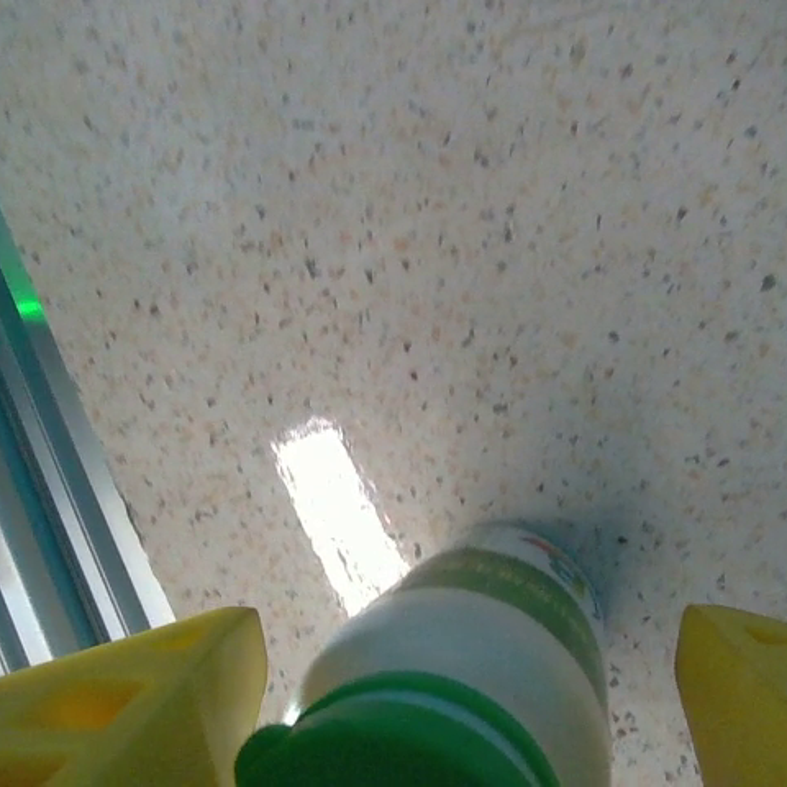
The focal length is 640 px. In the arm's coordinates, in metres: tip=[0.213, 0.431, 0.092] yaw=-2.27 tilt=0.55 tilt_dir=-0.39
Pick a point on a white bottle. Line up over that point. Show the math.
White bottle: pixel (482, 632)
Spot straight below the gripper: (469, 638)
Gap right in the image ~ 0.002 m
Gap up in the image ~ 0.001 m
Image right, in the arm's axes = (cos(yaw), sin(yaw)) = (cos(-2.27), sin(-2.27)) = (-0.644, -0.765)
Image up, in the arm's axes = (-sin(yaw), cos(yaw)) = (0.765, -0.644)
Move = gap right * image right + gap up * image up = 0.002 * (-0.644, -0.765) + 0.001 * (0.765, -0.644) = (-0.001, -0.002) m
Goal = tip + move = (0.213, 0.431) + (-0.001, -0.002) = (0.212, 0.429) m
Length of the move = sqrt((-0.001)**2 + (-0.002)**2) = 0.002 m
Lined up before moving (within 0.02 m)? 0.002 < 0.02, so yes
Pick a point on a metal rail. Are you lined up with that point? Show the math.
Metal rail: pixel (7, 492)
Spot straight below the gripper: (469, 638)
Gap right in the image ~ -0.169 m
Gap up in the image ~ 0.013 m
Image right, in the arm's axes = (cos(yaw), sin(yaw)) = (cos(-2.27), sin(-2.27)) = (-0.644, -0.765)
Image up, in the arm's axes = (-sin(yaw), cos(yaw)) = (0.765, -0.644)
Move = gap right * image right + gap up * image up = -0.169 * (-0.644, -0.765) + 0.013 * (0.765, -0.644) = (0.119, 0.121) m
Goal = tip + move = (0.213, 0.431) + (0.119, 0.121) = (0.332, 0.552) m
Length of the move = sqrt(0.119**2 + 0.121**2) = 0.170 m
Lined up (within 0.02 m)? 0.170 >= 0.02, so no
